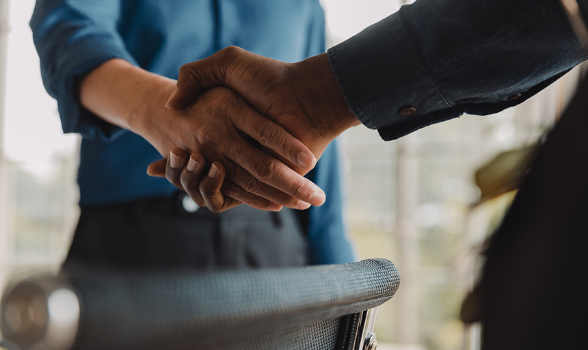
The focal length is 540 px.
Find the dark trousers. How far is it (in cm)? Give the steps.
Location: (184, 236)
Opposite edges: (76, 236), (305, 238)
Size in pixels = √((305 - 76)² + (238 - 236)²) = 229 px
Physical size ≈ 34.5 cm
Depth = focal length · physical size / size in pixels = 540 · 34.5 / 229 = 81.4 cm
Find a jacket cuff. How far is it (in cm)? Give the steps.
Location: (381, 81)
Opposite edges: (355, 35), (413, 120)
Size in pixels = √((413 - 355)² + (120 - 35)²) = 103 px
Physical size ≈ 11.1 cm
Depth = focal length · physical size / size in pixels = 540 · 11.1 / 103 = 58.2 cm
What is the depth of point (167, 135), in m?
0.695
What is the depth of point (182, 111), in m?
0.662
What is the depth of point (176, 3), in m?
0.824
